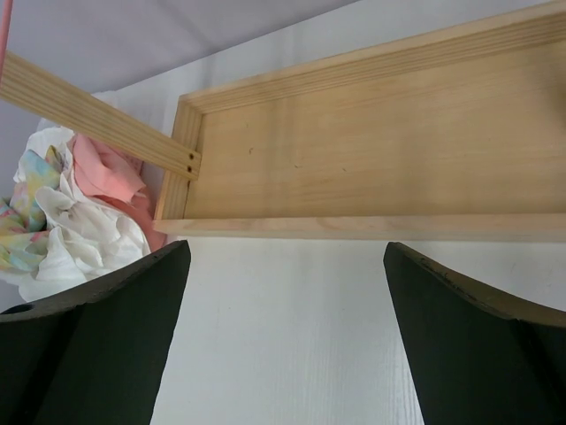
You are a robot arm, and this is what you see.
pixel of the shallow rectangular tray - (371,133)
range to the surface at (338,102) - 0.488 meters
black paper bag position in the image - black paper bag not visible
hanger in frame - no
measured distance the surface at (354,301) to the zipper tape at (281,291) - not in view
